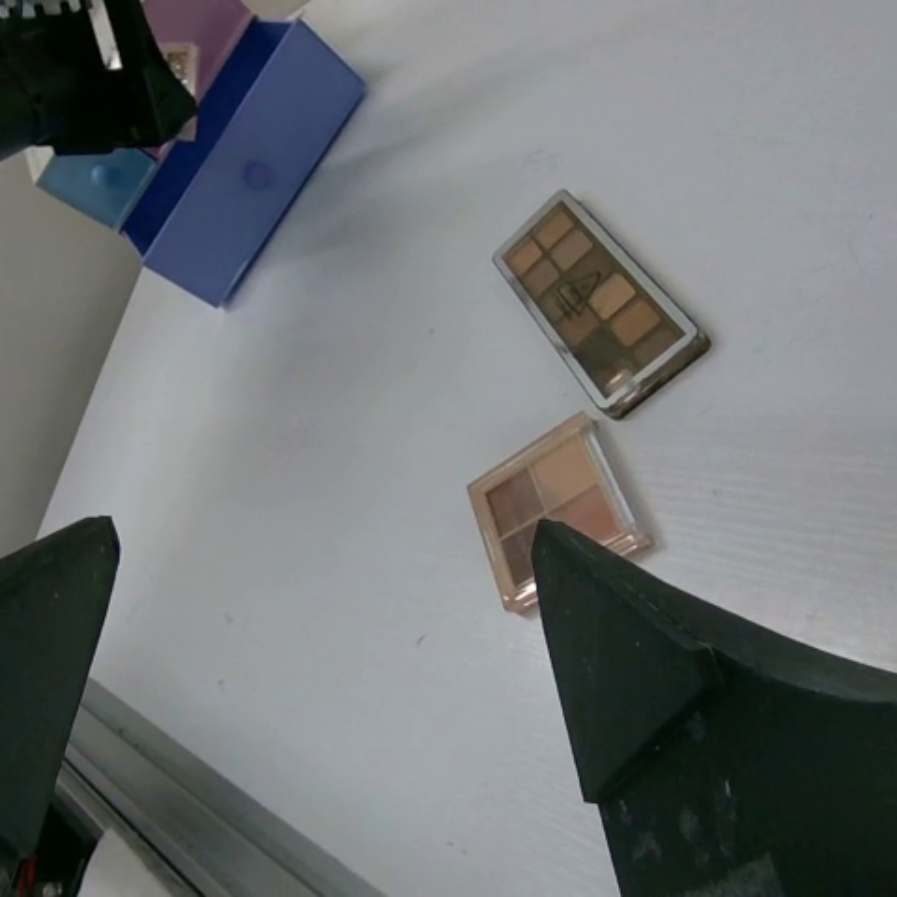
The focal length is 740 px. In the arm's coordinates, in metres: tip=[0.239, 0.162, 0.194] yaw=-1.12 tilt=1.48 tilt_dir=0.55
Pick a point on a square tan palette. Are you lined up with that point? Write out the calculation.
Square tan palette: pixel (559, 481)
Going straight down, the gripper lands at: (706, 691)
Offset right in the picture ≈ -0.036 m
Offset up in the picture ≈ 0.095 m
Picture right, in the arm's axes = (cos(yaw), sin(yaw)) = (cos(-1.12), sin(-1.12)) = (0.436, -0.900)
Picture up, in the arm's axes = (-sin(yaw), cos(yaw)) = (0.900, 0.436)
Move = offset right * picture right + offset up * picture up = -0.036 * (0.436, -0.900) + 0.095 * (0.900, 0.436) = (0.070, 0.074) m
Target = tip + move = (0.239, 0.162) + (0.070, 0.074) = (0.309, 0.236) m
Distance to move = sqrt(0.070^2 + 0.074^2) = 0.102 m
Lined up (within 0.02 m)? 0.102 >= 0.02, so no
